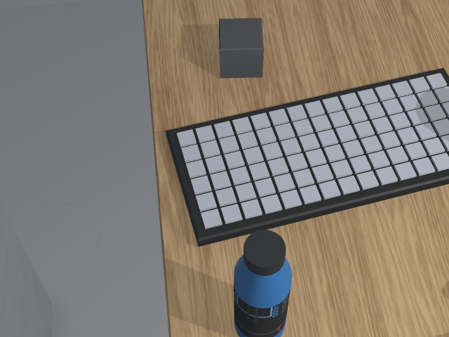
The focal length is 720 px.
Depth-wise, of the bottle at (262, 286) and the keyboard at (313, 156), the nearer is the bottle.
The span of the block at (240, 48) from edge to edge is 0.044 m.
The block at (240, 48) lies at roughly 0.738 m from the camera.
